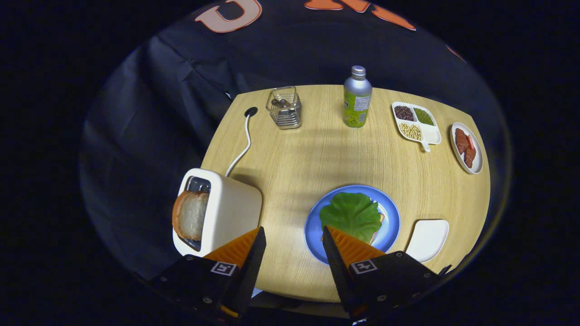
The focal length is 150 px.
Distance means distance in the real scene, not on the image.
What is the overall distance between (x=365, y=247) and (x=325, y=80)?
26.77 inches

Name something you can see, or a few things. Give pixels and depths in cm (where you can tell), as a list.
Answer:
- round pale-wood table (317, 149): 37.5 cm
- crinkled green lettuce leaf (351, 215): 26.6 cm
- round blue plate (392, 222): 24.4 cm
- small white tray (428, 239)
- cream-coloured toaster (226, 213): 22.7 cm

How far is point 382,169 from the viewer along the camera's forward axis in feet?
1.017

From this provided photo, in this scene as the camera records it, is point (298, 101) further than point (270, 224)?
Yes

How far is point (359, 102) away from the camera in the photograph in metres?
0.262

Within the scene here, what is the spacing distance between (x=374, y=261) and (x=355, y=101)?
12.32 inches

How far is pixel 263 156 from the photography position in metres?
0.411

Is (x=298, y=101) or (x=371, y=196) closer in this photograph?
(x=371, y=196)

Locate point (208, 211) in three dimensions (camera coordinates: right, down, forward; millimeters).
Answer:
(-137, 78, 201)

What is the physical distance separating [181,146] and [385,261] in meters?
0.904

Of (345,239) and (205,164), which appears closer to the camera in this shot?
(345,239)

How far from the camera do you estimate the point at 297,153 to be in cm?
38.6

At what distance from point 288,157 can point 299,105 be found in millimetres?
179

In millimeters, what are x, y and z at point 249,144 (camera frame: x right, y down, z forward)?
(-138, -88, 440)

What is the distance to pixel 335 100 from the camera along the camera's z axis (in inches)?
16.69

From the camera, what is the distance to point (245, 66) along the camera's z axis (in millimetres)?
545

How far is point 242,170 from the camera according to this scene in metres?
0.413

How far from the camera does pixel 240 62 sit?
1.690 feet
